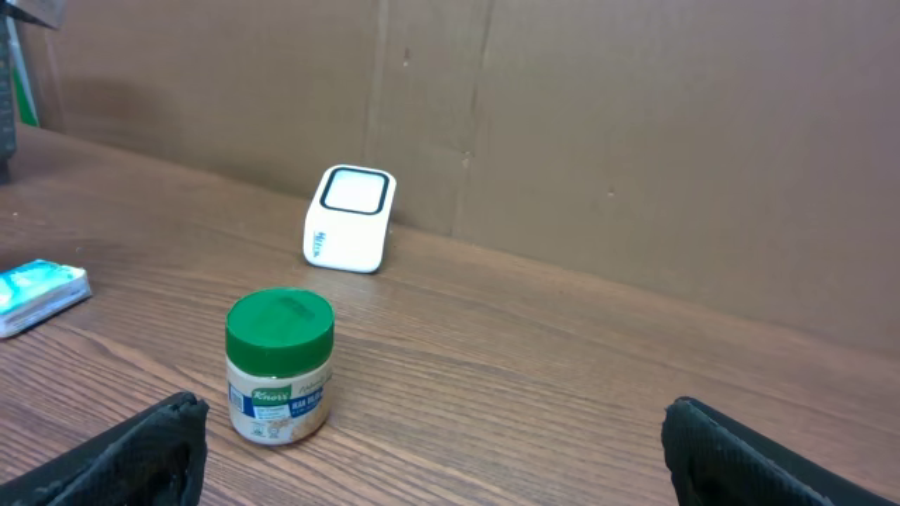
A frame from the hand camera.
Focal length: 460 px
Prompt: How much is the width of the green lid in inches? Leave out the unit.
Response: 2

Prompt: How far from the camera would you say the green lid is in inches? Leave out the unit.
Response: 11

